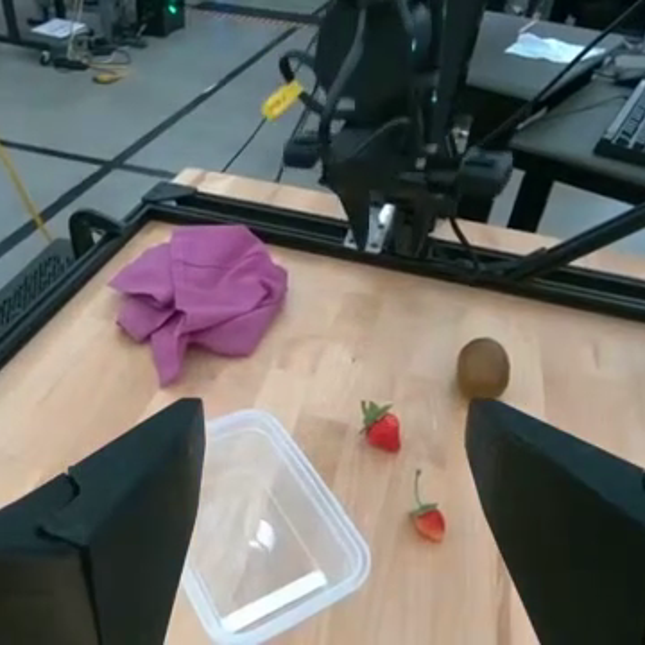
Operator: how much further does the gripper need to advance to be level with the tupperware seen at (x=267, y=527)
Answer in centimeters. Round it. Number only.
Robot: 28
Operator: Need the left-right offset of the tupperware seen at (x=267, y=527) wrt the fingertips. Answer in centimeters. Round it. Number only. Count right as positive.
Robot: -3
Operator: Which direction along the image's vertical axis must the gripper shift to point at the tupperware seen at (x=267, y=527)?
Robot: down
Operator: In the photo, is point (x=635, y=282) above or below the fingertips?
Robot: above
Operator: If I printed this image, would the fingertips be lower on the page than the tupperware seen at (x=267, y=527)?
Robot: no
